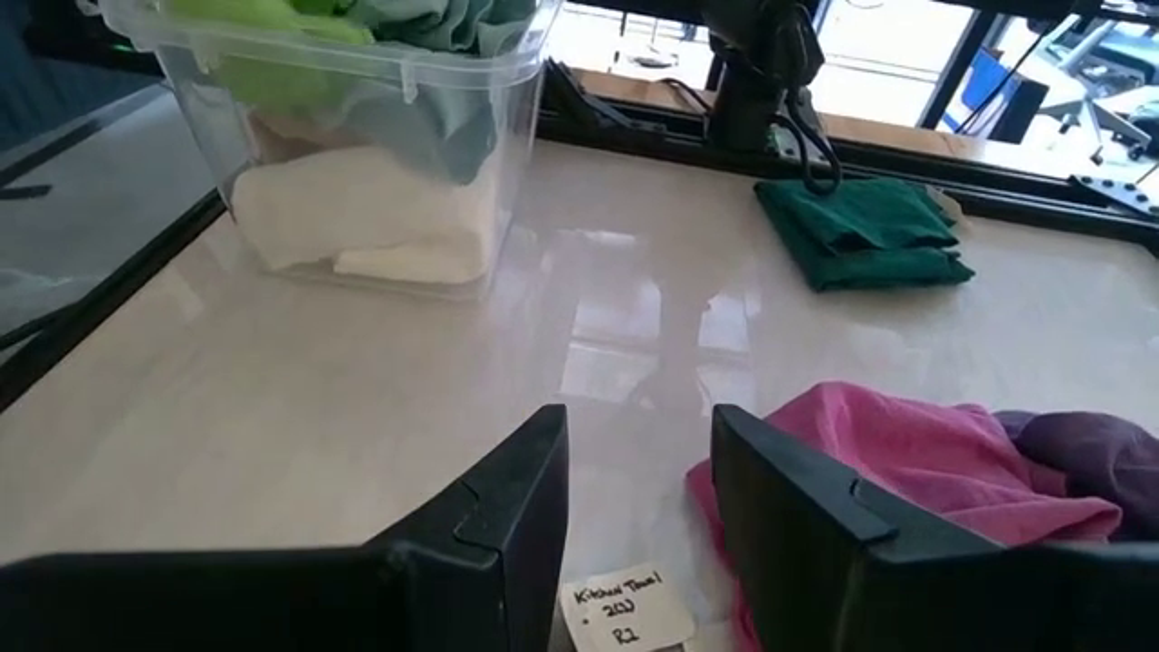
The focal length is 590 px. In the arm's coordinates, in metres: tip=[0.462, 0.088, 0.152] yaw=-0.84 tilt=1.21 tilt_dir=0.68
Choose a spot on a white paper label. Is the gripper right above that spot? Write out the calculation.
White paper label: pixel (623, 613)
Going straight down, the gripper lands: below the picture
Offset right in the picture ≈ 0.020 m
Offset up in the picture ≈ 0.029 m
Picture right, in the arm's axes = (cos(yaw), sin(yaw)) = (cos(-0.84), sin(-0.84)) = (0.667, -0.745)
Picture up, in the arm's axes = (-sin(yaw), cos(yaw)) = (0.745, 0.667)
Move = offset right · picture right + offset up · picture up = 0.020 · (0.667, -0.745) + 0.029 · (0.745, 0.667) = (0.035, 0.004) m
New position = tip + move = (0.462, 0.088) + (0.035, 0.004) = (0.497, 0.092) m
Distance to move = √(0.035² + 0.004²) = 0.035 m
Lined up (within 0.02 m)? 0.035 ≥ 0.02, so no
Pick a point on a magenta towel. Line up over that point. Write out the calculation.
Magenta towel: pixel (908, 473)
Going straight down, the gripper lands: below the picture
Offset right in the picture ≈ 0.127 m
Offset up in the picture ≈ 0.064 m
Picture right, in the arm's axes = (cos(yaw), sin(yaw)) = (cos(-0.84), sin(-0.84)) = (0.667, -0.745)
Picture up, in the arm's axes = (-sin(yaw), cos(yaw)) = (0.745, 0.667)
Move = offset right · picture right + offset up · picture up = 0.127 · (0.667, -0.745) + 0.064 · (0.745, 0.667) = (0.132, -0.052) m
New position = tip + move = (0.462, 0.088) + (0.132, -0.052) = (0.594, 0.036) m
Distance to move = √(0.132² + (-0.052)²) = 0.142 m
Already lined up (within 0.02 m)? 0.142 ≥ 0.02, so no
